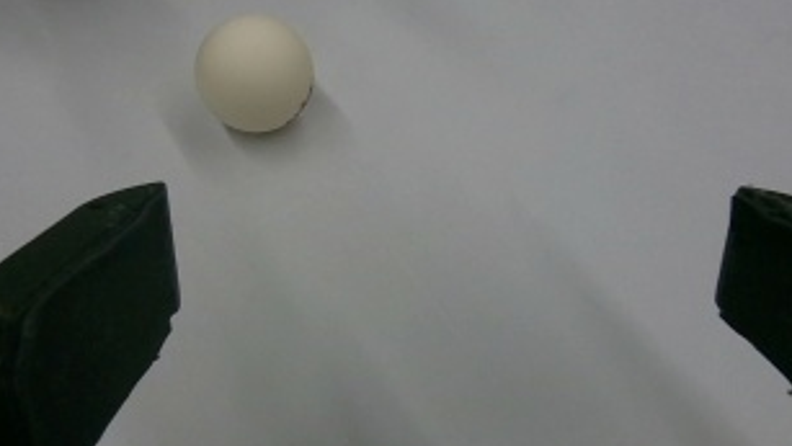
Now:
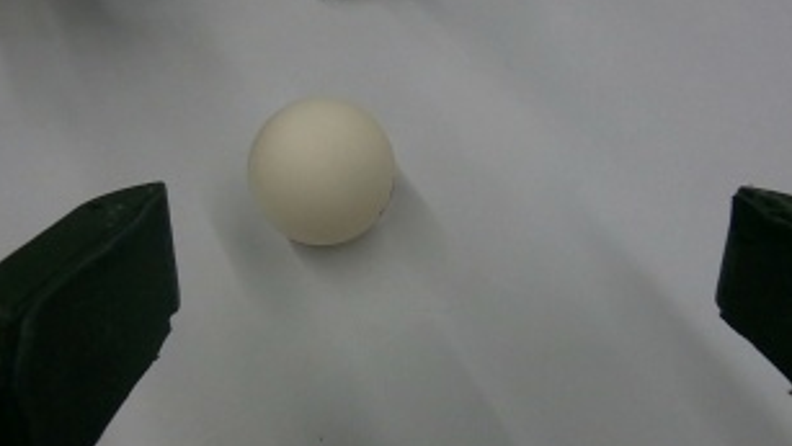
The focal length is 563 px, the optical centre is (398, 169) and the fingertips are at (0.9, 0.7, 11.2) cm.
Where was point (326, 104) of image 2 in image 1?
[258, 20]
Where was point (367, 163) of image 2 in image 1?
[290, 64]
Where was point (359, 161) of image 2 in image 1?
[284, 62]
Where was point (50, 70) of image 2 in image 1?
[17, 11]
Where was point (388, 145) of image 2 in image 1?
[308, 54]
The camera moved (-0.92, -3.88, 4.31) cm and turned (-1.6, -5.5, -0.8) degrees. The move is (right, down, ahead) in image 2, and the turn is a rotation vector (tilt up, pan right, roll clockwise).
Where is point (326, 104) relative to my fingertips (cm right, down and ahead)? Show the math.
Same point in image 1: (258, 20)
Lens distortion: small
Corrected for the turn = (258, 20) rotated by (1.6, 5.5, 0.8) degrees = (316, 4)
Disparity in y = 4 - 104 = -100 px
Pixels from centre = 4 - 169 = -165 px
Depth = (focal length * move down - pixels from centre * move ahead) / disparity = (563 * (-3.88) - (-165) * 4.31) / (-100) = (-2184.44 - (-711.15)) / (-100) = -1473.29 / (-100) = 14.7 cm
Right of the camera = (x - centre x) * depth / focal length = (326 - 398) * 14.7 / 563 = -1.9 cm
Down from the camera = (y - centre y) * depth / focal length = (104 - 169) * 14.7 / 563 = -1.7 cm
Offset = (right, down, depth) - fingertips = (-1.9, -1.7, 14.7) - (0.9, 0.7, 11.2) = (-2.8, -2.4, 3.5) cm
If I closed now, would that point be between the fingertips? no
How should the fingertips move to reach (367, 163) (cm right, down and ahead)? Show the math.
Same point in image 1: (290, 64)
Lens distortion: small
Corrected for the turn = (290, 64) rotated by (1.6, 5.5, 0.8) degrees = (346, 48)
Disparity in y = 48 - 163 = -115 px
Pixels from centre = 48 - 169 = -121 px
Depth = (focal length * move down - pixels from centre * move ahead) / disparity = (563 * (-3.88) - (-121) * 4.31) / (-115) = (-2184.44 - (-521.51)) / (-115) = -1662.93 / (-115) = 14.5 cm
Right of the camera = (x - centre x) * depth / focal length = (367 - 398) * 14.5 / 563 = -0.8 cm
Down from the camera = (y - centre y) * depth / focal length = (163 - 169) * 14.5 / 563 = -0.2 cm
Offset = (right, down, depth) - fingertips = (-0.8, -0.2, 14.5) - (0.9, 0.7, 11.2) = (-1.7, -0.9, 3.3) cm
If I closed now, would that point be between the fingertips? no
